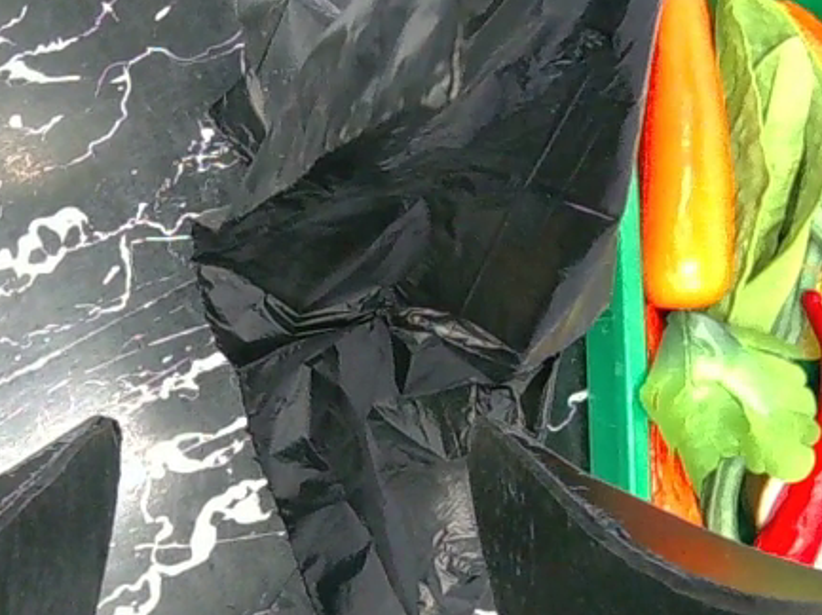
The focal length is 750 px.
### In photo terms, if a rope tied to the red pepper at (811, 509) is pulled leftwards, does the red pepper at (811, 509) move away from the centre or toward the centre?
toward the centre

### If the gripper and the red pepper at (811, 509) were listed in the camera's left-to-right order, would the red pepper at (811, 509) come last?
yes

